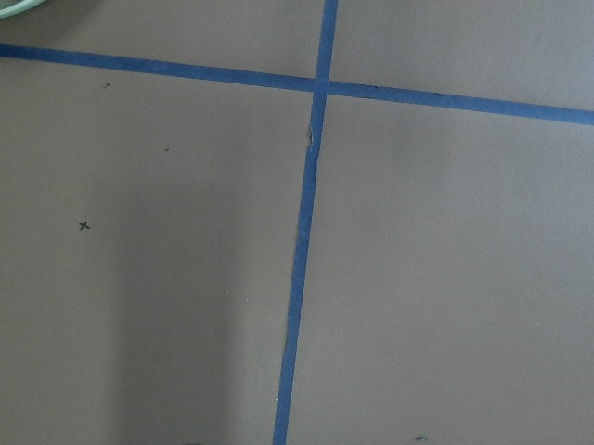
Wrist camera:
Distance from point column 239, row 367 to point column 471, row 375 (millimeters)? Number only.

180

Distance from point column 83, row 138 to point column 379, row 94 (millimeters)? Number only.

225

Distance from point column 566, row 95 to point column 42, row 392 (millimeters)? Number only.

462

